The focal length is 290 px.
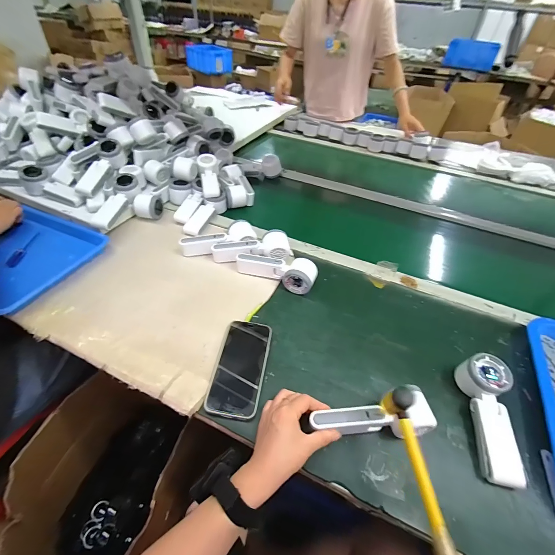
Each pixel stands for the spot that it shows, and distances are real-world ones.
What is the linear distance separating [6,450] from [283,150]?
1.509 m

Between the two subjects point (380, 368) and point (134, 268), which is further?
point (134, 268)

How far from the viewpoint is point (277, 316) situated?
0.549m

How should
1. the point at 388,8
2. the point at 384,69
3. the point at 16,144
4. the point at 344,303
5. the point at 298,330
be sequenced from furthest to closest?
the point at 384,69 > the point at 388,8 > the point at 16,144 > the point at 344,303 > the point at 298,330

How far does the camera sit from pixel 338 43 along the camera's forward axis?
1306 millimetres

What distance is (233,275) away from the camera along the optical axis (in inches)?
24.37

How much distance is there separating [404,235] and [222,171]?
2.885 ft

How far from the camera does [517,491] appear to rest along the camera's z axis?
368mm

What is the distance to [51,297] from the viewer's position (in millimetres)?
554

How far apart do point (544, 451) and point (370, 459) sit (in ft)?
0.805

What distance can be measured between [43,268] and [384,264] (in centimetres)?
76.9

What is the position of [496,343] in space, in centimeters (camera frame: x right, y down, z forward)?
(40.9, 12.3, 53.9)

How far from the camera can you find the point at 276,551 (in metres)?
0.709

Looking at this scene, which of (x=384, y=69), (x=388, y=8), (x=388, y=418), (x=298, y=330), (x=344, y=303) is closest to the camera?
(x=388, y=418)

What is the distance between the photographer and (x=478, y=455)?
0.394 metres

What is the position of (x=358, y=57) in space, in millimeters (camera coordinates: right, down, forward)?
(371, -1005, 1316)

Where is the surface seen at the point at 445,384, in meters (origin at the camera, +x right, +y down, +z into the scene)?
(0.276, 0.175, 0.473)

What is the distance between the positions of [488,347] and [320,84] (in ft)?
4.810

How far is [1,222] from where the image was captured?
64.5cm

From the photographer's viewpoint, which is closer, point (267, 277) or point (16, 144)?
point (267, 277)

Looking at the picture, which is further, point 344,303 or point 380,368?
point 344,303

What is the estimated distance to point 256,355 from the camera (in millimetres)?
482

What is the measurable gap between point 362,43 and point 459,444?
5.081ft
